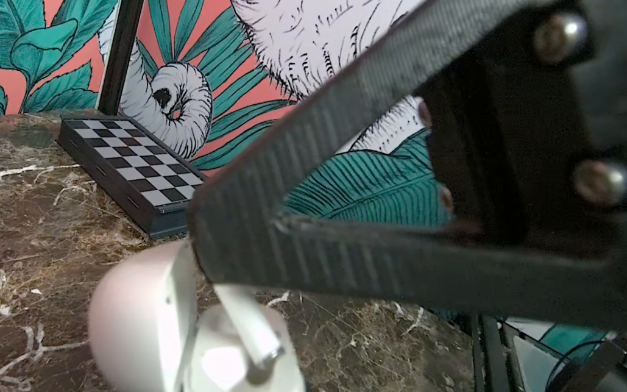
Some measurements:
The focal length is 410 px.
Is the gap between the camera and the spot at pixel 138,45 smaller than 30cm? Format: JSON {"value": false}
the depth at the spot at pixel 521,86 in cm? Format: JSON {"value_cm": 7.7}
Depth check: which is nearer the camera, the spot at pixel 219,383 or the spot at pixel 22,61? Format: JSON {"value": "spot at pixel 219,383"}
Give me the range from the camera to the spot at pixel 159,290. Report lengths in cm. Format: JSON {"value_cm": 7.6}
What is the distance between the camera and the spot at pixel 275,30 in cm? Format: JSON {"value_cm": 66.4}
